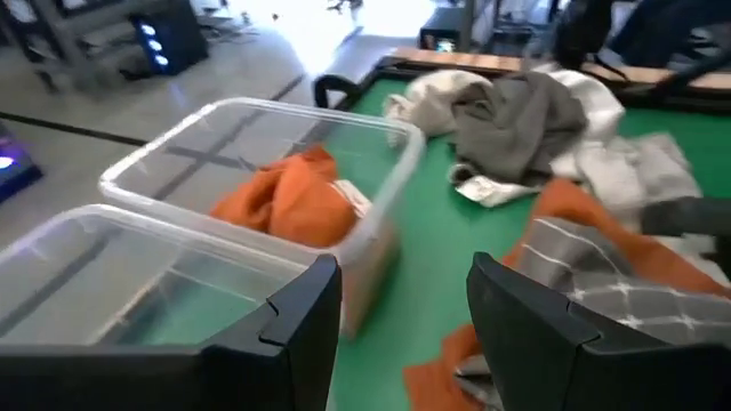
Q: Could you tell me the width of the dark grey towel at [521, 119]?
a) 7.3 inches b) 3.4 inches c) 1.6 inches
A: a)
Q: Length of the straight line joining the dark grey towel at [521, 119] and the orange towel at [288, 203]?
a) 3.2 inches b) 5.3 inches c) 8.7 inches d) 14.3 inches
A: d)
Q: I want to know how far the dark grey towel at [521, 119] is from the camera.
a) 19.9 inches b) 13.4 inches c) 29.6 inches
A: a)
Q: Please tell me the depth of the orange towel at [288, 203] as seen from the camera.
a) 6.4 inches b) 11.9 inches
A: b)
